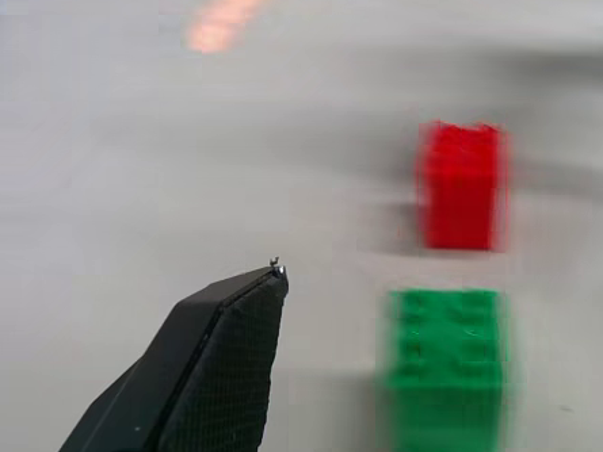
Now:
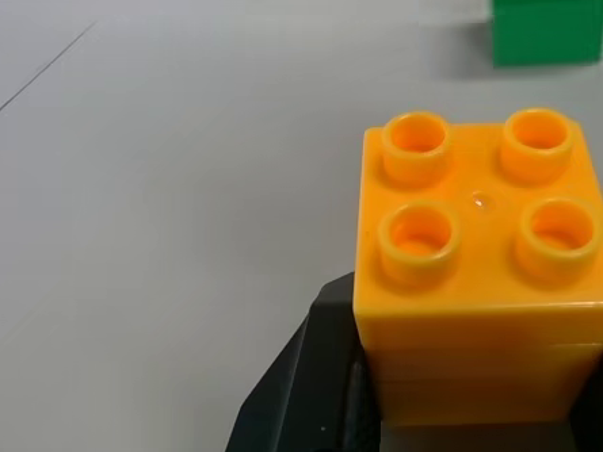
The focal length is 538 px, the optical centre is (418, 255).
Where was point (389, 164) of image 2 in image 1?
moved
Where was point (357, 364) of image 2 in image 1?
on the gripper
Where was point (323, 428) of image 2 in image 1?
on the gripper
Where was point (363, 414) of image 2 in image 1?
on the gripper
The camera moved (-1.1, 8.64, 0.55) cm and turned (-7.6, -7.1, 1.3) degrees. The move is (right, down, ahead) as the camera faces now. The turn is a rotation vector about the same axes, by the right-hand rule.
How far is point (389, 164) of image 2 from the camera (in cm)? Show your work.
Same point in image 1: it moved, so can't triangulate
Depth by eye ≈ 7.6 cm
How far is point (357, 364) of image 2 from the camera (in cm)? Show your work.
Same point in image 1: it moves with the camera, so can't triangulate
Depth by eye ≈ 6.5 cm
